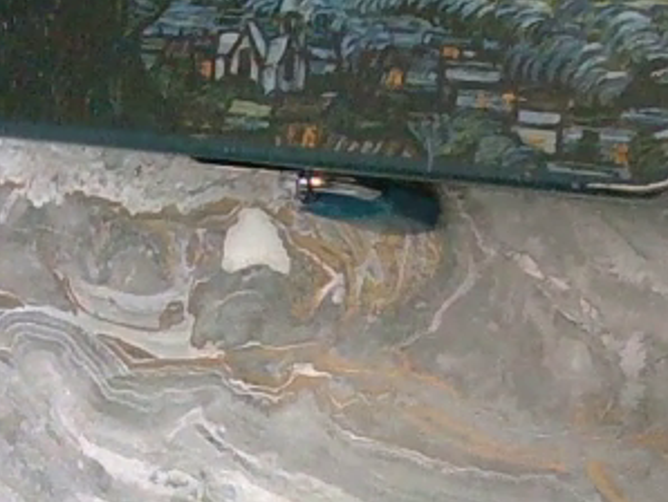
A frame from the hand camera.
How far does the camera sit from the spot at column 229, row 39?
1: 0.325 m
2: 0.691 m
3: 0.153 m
3
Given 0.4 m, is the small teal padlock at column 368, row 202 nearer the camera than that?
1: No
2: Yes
2
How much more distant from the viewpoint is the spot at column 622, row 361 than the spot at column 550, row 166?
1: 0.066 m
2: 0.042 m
1
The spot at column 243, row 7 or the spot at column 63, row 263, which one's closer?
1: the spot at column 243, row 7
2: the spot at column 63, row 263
1
